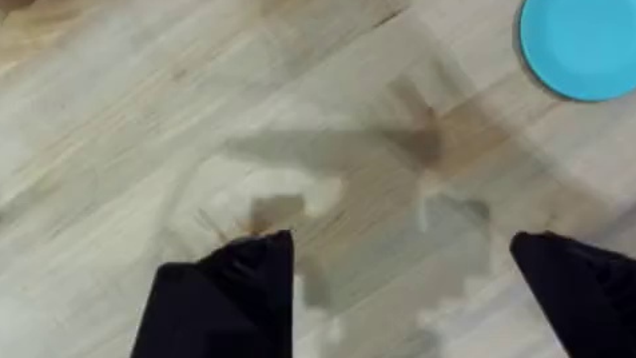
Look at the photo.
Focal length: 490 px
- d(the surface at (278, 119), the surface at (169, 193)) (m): 0.109
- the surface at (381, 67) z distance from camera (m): 0.405
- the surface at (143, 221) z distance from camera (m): 0.396
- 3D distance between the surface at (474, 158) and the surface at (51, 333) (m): 0.379
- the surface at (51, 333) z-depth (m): 0.390
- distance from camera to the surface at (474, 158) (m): 0.403
